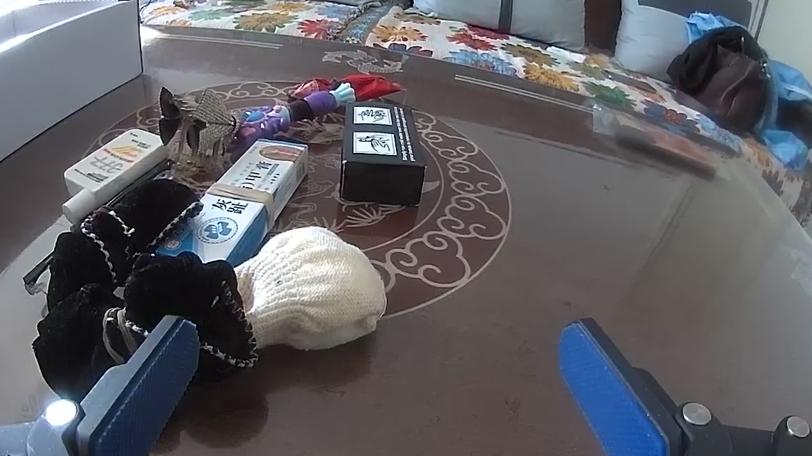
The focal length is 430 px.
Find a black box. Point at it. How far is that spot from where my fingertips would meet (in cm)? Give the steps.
Where the fingertips would meet: pixel (378, 313), depth ≈ 12.9 cm
Black box: pixel (382, 153), depth ≈ 29.6 cm
Forward = object depth - fingertip depth = 29.6 - 12.9 = 16.7 cm
Right of the fingertips ≈ 0.4 cm
Down from the fingertips ≈ -6.6 cm
Distance = √(forward² + right² + down²) = √(16.7² + 0.4² + (-6.6)²) = 18.0 cm
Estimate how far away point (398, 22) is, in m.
1.091
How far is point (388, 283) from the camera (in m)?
0.243
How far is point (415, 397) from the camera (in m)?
0.184
